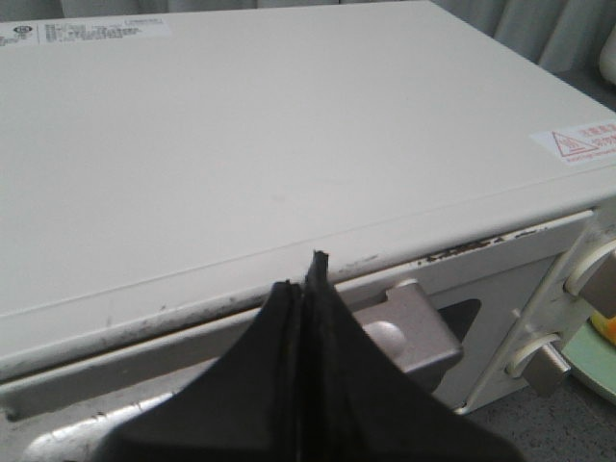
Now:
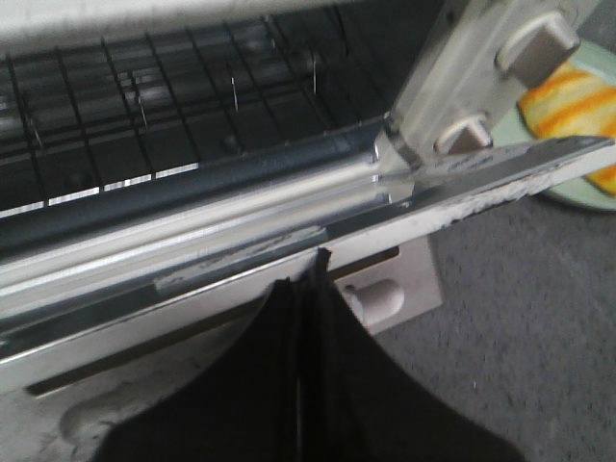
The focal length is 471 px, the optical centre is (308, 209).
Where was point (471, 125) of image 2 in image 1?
[544, 348]
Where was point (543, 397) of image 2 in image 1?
out of view
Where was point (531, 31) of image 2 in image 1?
[600, 257]
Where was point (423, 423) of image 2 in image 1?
on the gripper
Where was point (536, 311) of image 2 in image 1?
out of view
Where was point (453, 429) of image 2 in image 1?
on the gripper
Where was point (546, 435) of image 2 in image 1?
out of view
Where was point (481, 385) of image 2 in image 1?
out of view
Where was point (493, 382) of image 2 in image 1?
out of view
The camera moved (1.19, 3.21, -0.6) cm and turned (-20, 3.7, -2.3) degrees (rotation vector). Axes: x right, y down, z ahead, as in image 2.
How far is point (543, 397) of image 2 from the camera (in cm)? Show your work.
Same point in image 1: out of view, so can't triangulate
Depth by eye ≈ 29.5 cm
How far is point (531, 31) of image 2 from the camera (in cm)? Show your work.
Same point in image 1: (600, 257)
Lens distortion: small
Corrected for the turn = (600, 257) rotated by (20, -3.7, 2.3) degrees = (566, 102)
Disparity in y = 102 - 31 = 71 px
Pixels from centre = 102 - 209 = -107 px
Depth = (focal length · move down - pixels from centre · move ahead) / disparity = (471 · 3.21 - (-107) · (-0.6)) / 71 = (1511.91 - 64.2) / 71 = 1447.71 / 71 = 20.4 cm
